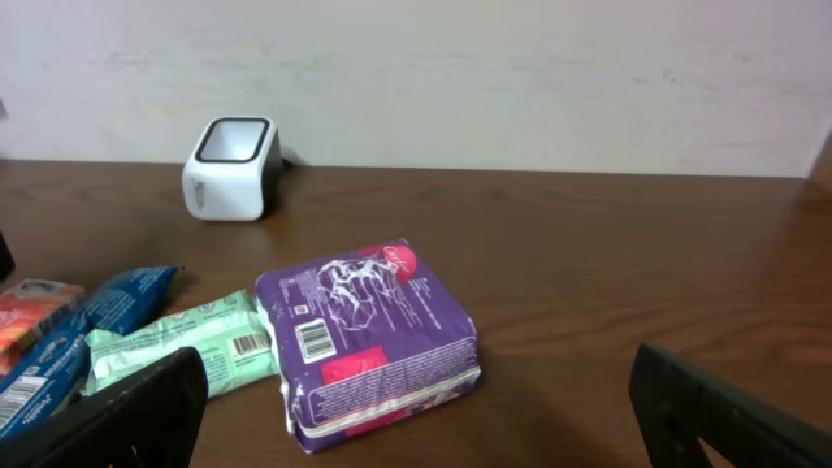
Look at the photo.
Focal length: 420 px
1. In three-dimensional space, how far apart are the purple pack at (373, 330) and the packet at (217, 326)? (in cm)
11.6 cm.
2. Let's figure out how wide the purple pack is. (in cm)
11.6 cm.
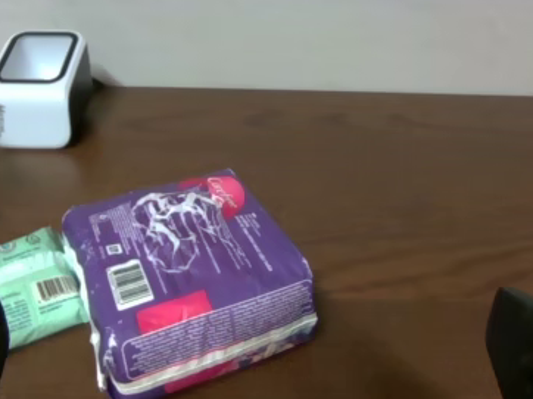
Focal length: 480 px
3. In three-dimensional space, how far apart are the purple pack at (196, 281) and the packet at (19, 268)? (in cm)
11.8 cm.
